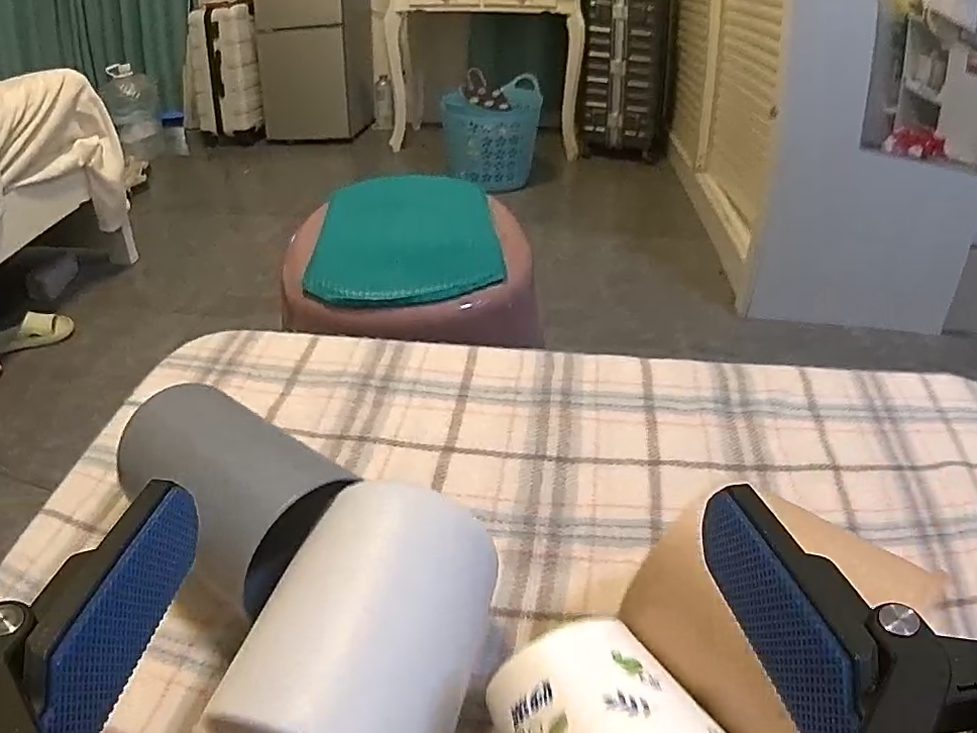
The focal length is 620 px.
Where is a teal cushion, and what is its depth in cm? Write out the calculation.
Pixel: (395, 242)
Endpoints: (317, 240), (498, 240)
Span in pixels = 498 - 317 = 181 px
Real span ≈ 18.3 cm
Depth = focal length × real span / span in pixels = 620 × 18.3 / 181 = 62.7 cm
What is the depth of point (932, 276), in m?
1.170
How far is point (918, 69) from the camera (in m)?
0.970
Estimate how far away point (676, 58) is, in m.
2.179
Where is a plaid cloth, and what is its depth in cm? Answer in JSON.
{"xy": [573, 456], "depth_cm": 29.9}
